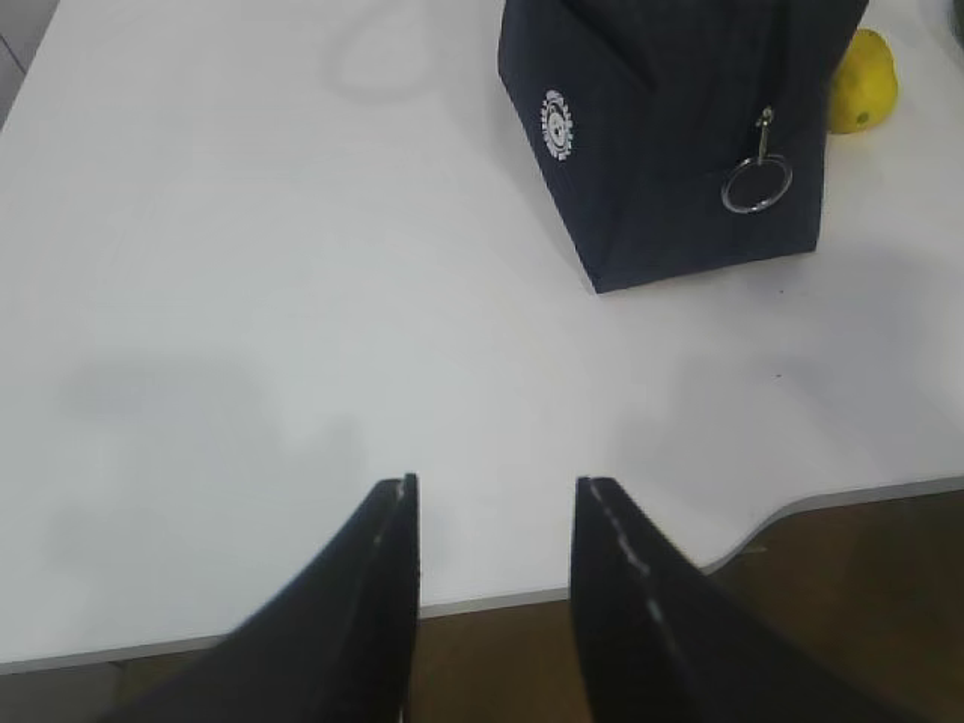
Cutting the print down the middle and keeping only the right piece, would you still have most of the lemon located at <865, 79>?
Answer:
yes
Turn this picture through a half turn: is the lemon located at <865, 79> then on the right or left of it?
Answer:
left
